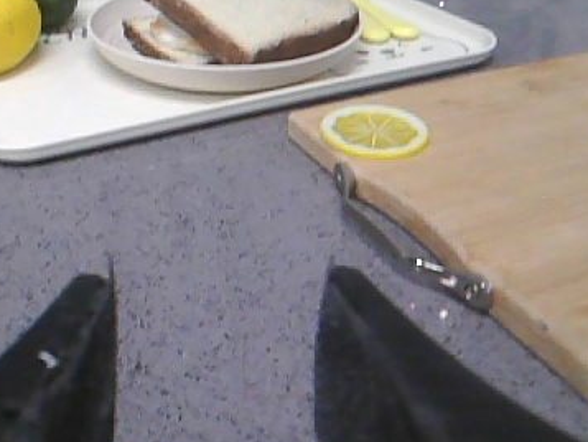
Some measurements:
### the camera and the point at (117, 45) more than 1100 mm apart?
Nope.

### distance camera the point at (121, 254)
371 mm.

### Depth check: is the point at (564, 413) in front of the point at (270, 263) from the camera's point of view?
Yep.

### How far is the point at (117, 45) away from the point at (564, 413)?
394 mm.

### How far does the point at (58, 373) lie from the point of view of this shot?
87 mm.

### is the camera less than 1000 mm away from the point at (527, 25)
Yep.

